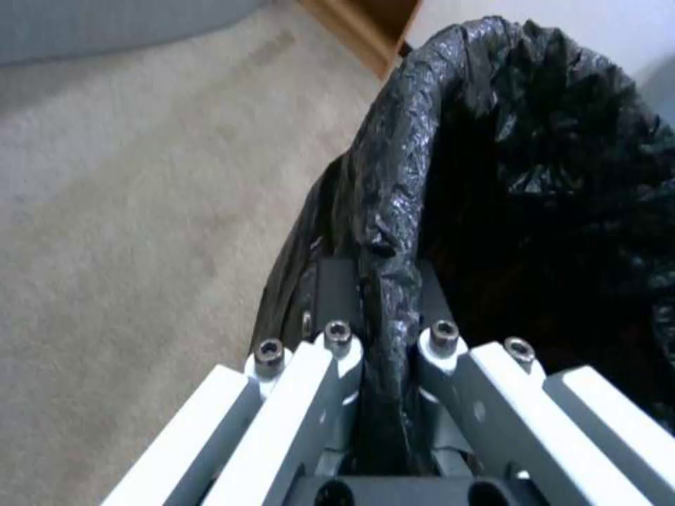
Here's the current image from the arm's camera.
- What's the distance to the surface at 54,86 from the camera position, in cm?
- 51.6 cm
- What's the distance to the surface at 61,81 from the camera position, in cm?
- 52.7 cm
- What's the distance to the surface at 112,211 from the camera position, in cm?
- 47.2 cm
